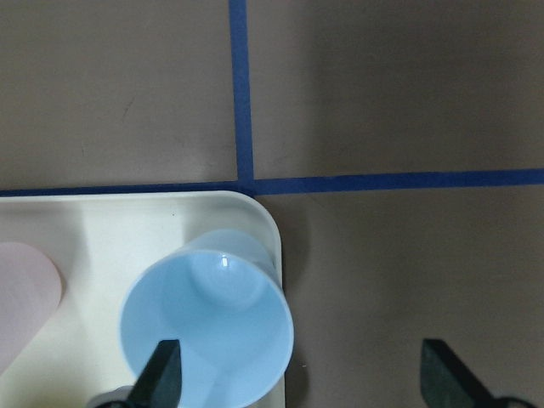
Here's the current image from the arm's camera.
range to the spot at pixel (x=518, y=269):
253 mm
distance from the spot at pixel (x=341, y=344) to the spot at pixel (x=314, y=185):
108 mm
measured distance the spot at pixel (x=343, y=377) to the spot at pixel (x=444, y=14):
236 mm
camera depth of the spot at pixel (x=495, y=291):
256 mm
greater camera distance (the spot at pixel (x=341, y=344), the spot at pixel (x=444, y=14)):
The spot at pixel (x=341, y=344)
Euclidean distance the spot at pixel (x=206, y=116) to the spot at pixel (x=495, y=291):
215 mm
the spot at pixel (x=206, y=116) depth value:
237 mm
